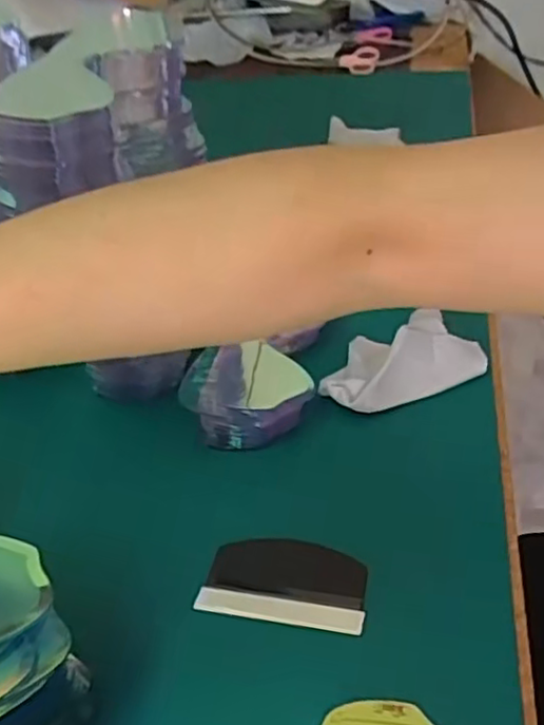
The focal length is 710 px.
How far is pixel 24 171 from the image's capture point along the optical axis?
0.376 m

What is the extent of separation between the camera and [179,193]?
253 mm

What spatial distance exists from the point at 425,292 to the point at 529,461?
860 mm

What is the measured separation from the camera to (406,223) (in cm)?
25.5

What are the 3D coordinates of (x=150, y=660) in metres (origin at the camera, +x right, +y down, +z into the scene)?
(-0.063, 0.156, 0.361)

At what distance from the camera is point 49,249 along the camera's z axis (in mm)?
255

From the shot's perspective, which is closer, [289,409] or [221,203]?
[221,203]

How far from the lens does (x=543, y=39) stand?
1.247m

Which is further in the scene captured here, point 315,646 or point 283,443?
point 283,443

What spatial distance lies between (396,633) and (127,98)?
0.346 meters

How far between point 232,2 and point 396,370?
2.274 ft

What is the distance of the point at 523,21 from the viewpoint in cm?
119.2

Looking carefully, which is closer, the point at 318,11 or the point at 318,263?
the point at 318,263

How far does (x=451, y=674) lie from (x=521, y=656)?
1.49 inches

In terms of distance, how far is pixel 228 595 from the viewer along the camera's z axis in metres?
0.385

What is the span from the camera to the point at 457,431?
1.555 ft

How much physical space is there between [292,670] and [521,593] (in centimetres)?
13.1

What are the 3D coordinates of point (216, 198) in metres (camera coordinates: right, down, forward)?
(-0.018, -0.055, 0.247)

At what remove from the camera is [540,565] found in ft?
1.928

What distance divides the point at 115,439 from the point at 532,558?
37.7 centimetres

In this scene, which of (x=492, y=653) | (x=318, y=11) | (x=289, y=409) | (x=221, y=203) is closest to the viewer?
(x=221, y=203)

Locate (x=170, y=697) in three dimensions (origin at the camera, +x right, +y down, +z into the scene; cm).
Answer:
(-5.1, 16.7, 34.4)

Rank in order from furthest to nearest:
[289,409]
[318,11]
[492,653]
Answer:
[318,11] > [289,409] > [492,653]
